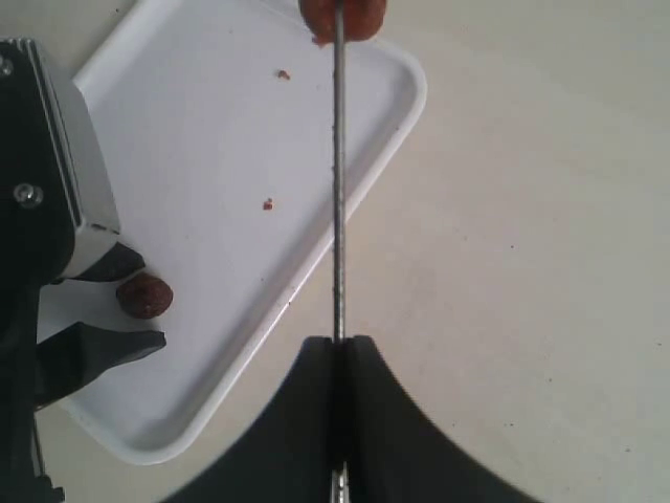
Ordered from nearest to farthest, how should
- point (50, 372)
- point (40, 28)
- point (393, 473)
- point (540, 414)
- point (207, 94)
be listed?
point (393, 473)
point (50, 372)
point (540, 414)
point (207, 94)
point (40, 28)

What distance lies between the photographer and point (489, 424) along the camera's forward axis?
243 mm

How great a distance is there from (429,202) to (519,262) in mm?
54

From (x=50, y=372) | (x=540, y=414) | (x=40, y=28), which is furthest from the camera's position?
(x=40, y=28)

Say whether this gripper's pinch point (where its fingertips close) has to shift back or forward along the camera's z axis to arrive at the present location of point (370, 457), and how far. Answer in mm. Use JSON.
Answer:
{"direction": "back", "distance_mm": 49}

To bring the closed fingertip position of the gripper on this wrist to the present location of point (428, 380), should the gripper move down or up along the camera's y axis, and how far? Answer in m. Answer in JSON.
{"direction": "down", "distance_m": 0.039}

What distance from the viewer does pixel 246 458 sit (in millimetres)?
71

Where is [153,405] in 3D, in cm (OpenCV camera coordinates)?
(-9.3, 9.0, 26.9)

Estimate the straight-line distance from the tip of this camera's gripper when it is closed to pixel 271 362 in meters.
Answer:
0.154

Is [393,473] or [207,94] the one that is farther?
[207,94]

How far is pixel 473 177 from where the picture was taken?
27.2cm

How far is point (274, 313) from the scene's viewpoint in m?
0.266

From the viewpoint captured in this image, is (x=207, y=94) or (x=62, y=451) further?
(x=207, y=94)

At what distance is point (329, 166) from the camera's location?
0.286 metres

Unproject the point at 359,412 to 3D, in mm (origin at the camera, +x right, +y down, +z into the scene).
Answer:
(4, 30, 85)

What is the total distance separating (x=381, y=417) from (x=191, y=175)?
0.793 feet

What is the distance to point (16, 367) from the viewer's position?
0.152 m

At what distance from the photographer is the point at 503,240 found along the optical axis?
262mm

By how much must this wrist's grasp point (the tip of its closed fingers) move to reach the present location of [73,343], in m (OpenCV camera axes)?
(-0.099, 0.009, 0.076)

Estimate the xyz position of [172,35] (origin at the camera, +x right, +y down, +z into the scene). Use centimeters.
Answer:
(-10.0, -12.1, 32.3)

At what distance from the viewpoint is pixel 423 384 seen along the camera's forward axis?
0.828 ft

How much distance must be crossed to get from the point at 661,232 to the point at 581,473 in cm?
11.9

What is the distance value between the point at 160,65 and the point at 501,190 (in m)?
0.215

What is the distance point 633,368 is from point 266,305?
0.585 feet

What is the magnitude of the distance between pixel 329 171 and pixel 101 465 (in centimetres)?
19.3

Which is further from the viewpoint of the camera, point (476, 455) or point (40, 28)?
point (40, 28)

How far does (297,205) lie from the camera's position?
0.931 feet
